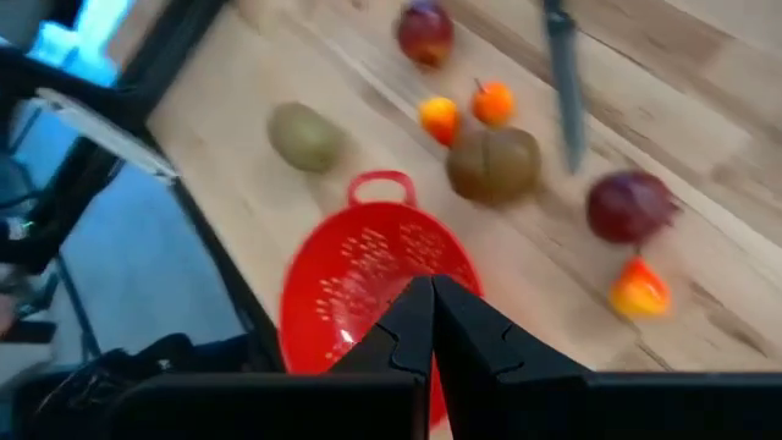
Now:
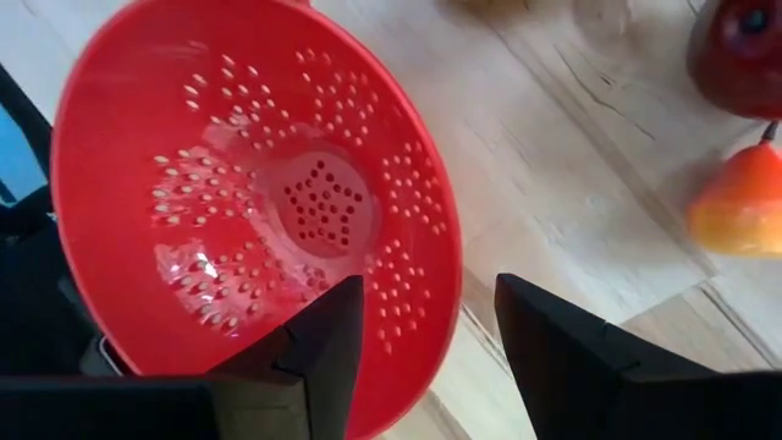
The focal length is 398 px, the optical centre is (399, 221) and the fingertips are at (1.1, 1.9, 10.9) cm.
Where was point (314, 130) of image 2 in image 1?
[407, 265]
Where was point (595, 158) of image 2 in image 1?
[562, 274]
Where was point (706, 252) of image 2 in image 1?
[634, 322]
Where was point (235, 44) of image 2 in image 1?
[372, 224]
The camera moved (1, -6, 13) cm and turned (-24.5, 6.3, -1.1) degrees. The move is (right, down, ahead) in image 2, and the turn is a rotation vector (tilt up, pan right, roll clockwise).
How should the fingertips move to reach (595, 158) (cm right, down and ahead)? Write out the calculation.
Match in image 1: (562, 274)
Lens distortion: small
Without the rotation = (562, 274) rotated by (24.5, -6.3, 1.1) degrees = (518, 104)
Shift in x = 518 - 595 = -77 px
Pixels from centre = 518 - 399 = 119 px
Depth = (focal length * move right - pixels from centre * move ahead) / shift = (398 * 1 - 119 * 13) / (-77) = (398 - 1547) / (-77) = -1149 / (-77) = 14.9 cm
Right of the camera = (x - centre x) * depth / focal length = (595 - 399) * 14.9 / 398 = 7.3 cm
Down from the camera = (y - centre y) * depth / focal length = (158 - 221) * 14.9 / 398 = -2.4 cm
Offset = (right, down, depth) - fingertips = (7.3, -2.4, 14.9) - (1.1, 1.9, 10.9) = (6.2, -4.3, 4.0) cm
Between the fingers? no
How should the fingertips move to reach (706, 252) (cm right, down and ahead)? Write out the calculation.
Match in image 1: (634, 322)
Lens distortion: small
Without the rotation = (634, 322) rotated by (24.5, -6.3, 1.1) degrees = (575, 152)
Shift in x = 575 - 706 = -131 px
Pixels from centre = 575 - 399 = 176 px
Depth = (focal length * move right - pixels from centre * move ahead) / shift = (398 * 1 - 176 * 13) / (-131) = (398 - 2288) / (-131) = -1890 / (-131) = 14.4 cm
Right of the camera = (x - centre x) * depth / focal length = (706 - 399) * 14.4 / 398 = 11.1 cm
Down from the camera = (y - centre y) * depth / focal length = (252 - 221) * 14.4 / 398 = 1.1 cm
Offset = (right, down, depth) - fingertips = (11.1, 1.1, 14.4) - (1.1, 1.9, 10.9) = (10.0, -0.8, 3.5) cm
Between the fingers? no
